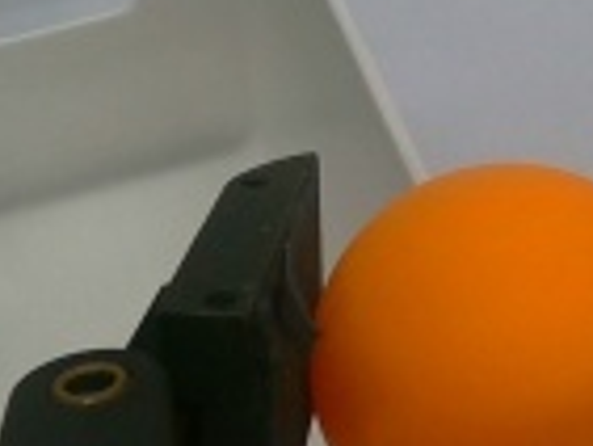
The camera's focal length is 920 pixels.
Operator: From the camera's point of view, is the spot at pixel (140, 225) or the spot at pixel (300, 77) farther away? Format: JSON
Robot: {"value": "spot at pixel (140, 225)"}
Operator: From the camera's point of view, is the spot at pixel (321, 376) or the spot at pixel (397, 2) farther away? Format: JSON
Robot: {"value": "spot at pixel (397, 2)"}
Operator: From the camera's point of view, is the spot at pixel (103, 296) or the spot at pixel (468, 6) farther away? Format: JSON
Robot: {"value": "spot at pixel (468, 6)"}
Operator: Estimate the distance that separates the spot at pixel (187, 119) and the spot at pixel (397, 2). (in millimetres) Format: JSON
Robot: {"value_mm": 92}
